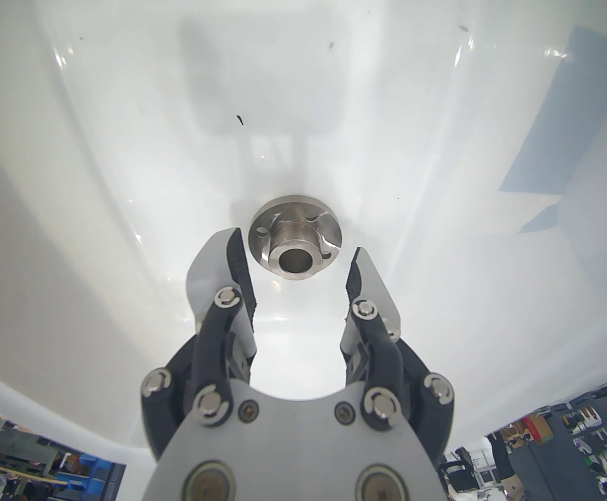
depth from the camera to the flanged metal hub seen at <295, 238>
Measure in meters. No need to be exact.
0.12 m.
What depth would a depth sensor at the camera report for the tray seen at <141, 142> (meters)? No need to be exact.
0.11 m.
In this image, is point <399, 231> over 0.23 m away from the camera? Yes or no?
No.
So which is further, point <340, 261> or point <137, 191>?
Point <340, 261>.
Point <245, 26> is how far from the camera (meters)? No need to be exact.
0.08 m.
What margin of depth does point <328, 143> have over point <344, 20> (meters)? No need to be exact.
0.03 m.
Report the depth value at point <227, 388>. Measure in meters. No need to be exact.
0.06 m.
